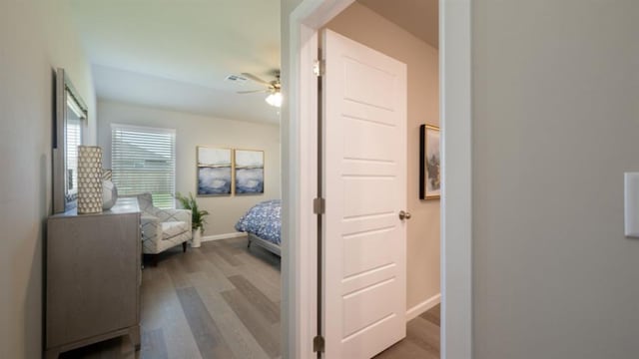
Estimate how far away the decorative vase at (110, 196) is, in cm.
189.2
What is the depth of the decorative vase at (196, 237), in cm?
453.5
